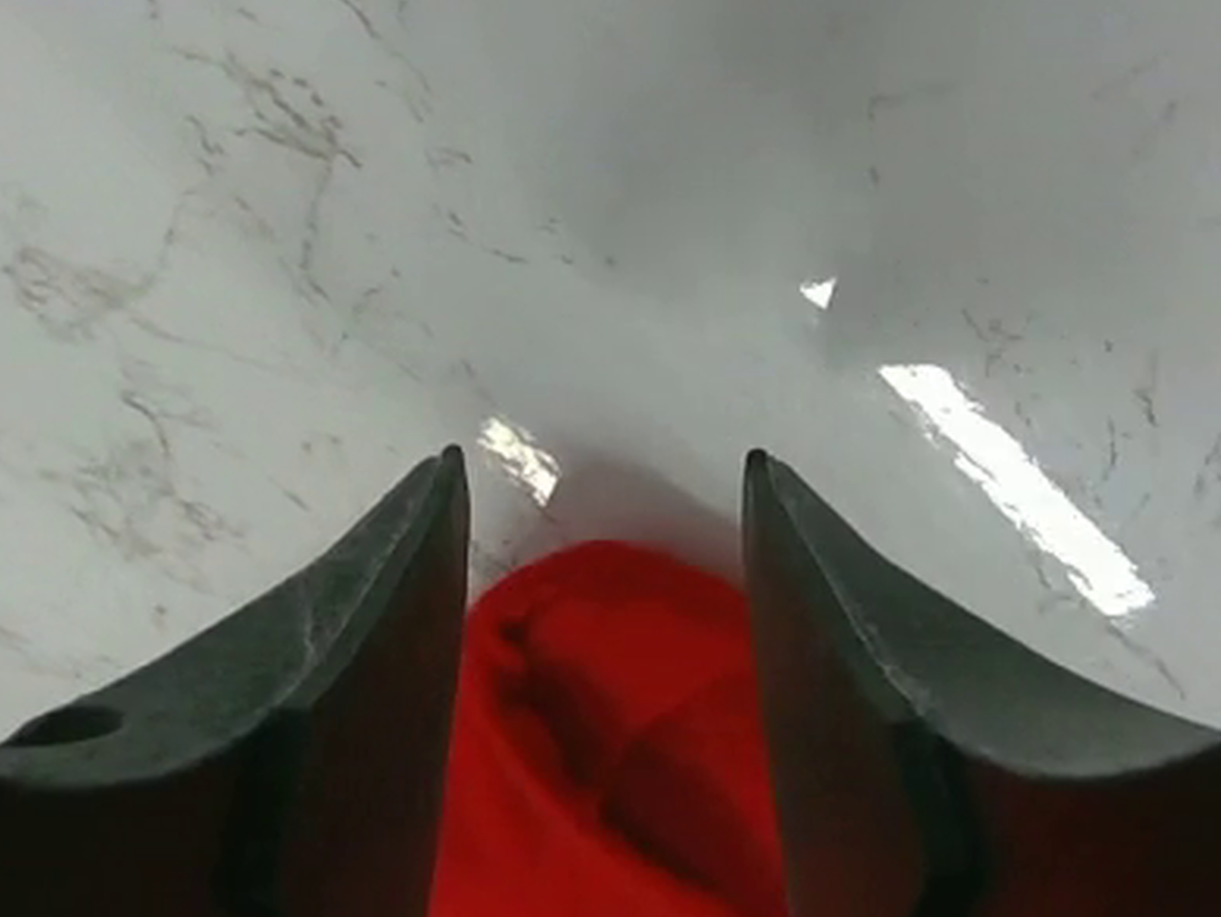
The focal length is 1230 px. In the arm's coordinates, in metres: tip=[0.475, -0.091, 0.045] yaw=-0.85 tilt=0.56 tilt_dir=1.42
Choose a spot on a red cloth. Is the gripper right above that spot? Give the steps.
Red cloth: pixel (607, 909)
Going straight down, the gripper lands at: (680, 381)
Error right in the image ≈ -0.006 m
Error up in the image ≈ -0.093 m
Image right, in the arm's axes = (cos(yaw), sin(yaw)) = (cos(-0.85), sin(-0.85)) = (0.660, -0.751)
Image up, in the arm's axes = (-sin(yaw), cos(yaw)) = (0.751, 0.660)
Move = error right · image right + error up · image up = -0.006 · (0.660, -0.751) + (-0.093) · (0.751, 0.660) = (-0.074, -0.057) m
Target = tip + move = (0.475, -0.091) + (-0.074, -0.057) = (0.401, -0.148) m
Length of the move = √((-0.074)² + (-0.057)²) = 0.093 m
Lined up (within 0.02 m)? 0.093 ≥ 0.02, so no
